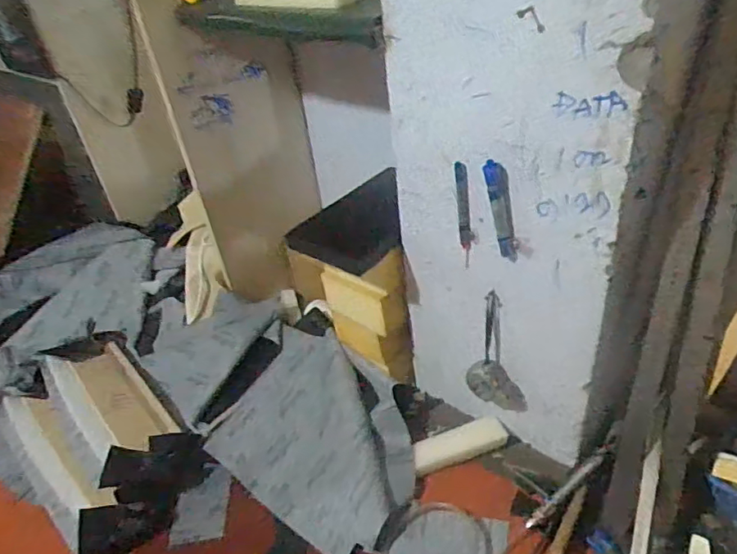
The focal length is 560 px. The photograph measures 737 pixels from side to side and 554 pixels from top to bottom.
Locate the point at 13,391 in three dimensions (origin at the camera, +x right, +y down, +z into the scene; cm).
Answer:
(-95.1, 30.6, 149.9)

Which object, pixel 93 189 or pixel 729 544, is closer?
pixel 729 544

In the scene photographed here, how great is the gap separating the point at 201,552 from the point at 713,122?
3.160ft

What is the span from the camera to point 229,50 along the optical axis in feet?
3.832

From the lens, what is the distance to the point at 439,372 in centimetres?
104.4

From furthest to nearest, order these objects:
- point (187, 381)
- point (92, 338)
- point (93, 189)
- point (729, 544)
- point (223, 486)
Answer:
point (93, 189) → point (92, 338) → point (187, 381) → point (223, 486) → point (729, 544)

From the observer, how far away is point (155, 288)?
4.813 feet

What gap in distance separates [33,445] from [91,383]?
8.71 inches

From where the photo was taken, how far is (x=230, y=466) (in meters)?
1.018

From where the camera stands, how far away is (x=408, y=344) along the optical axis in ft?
3.452

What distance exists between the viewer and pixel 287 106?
130.2 centimetres

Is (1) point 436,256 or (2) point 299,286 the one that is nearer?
(1) point 436,256

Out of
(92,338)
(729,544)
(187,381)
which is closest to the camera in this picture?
(729,544)

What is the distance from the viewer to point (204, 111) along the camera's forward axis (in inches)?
46.65

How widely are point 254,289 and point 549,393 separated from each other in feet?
2.514

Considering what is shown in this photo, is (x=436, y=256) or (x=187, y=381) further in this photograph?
(x=187, y=381)

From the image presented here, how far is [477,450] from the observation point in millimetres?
945

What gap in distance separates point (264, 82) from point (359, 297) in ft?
1.881

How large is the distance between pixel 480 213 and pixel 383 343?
0.339 meters

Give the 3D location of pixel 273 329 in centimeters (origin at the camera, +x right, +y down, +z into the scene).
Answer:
(-20.1, 11.1, 119.0)

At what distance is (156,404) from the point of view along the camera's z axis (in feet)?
3.861

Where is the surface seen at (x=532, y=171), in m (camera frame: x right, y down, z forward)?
(0.202, -0.129, 0.689)

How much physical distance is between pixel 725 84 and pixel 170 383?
1.085 metres
